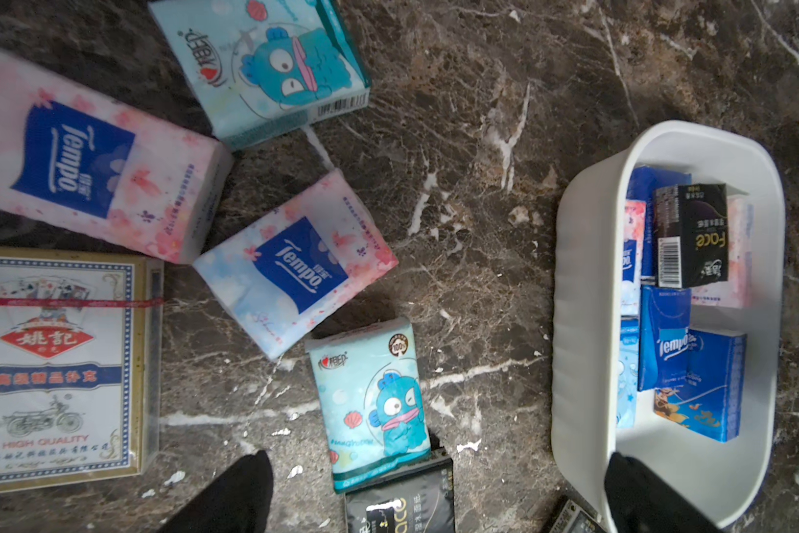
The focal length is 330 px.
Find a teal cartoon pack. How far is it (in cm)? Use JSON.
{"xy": [266, 56], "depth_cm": 14.2}
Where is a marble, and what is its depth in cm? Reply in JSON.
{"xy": [518, 90], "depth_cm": 22.2}
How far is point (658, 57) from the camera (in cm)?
26.9
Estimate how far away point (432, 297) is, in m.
0.207
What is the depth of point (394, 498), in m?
0.181
